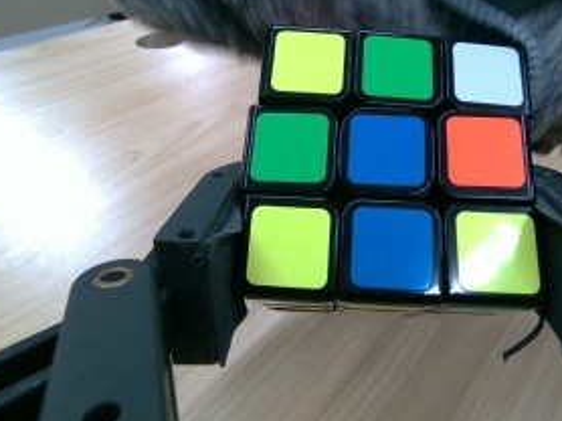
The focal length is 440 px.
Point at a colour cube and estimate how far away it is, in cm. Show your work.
Pixel: (387, 189)
Endpoints: (242, 167), (530, 171)
Apparent size = sqrt((530 - 242)^2 + (171 - 167)^2) = 288 px
Real size: about 5.7 cm
Depth = focal length * real size / apparent size = 440 * 5.7 / 288 = 8.7 cm
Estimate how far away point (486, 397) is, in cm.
16.0
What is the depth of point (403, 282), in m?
0.081
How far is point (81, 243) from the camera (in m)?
0.216
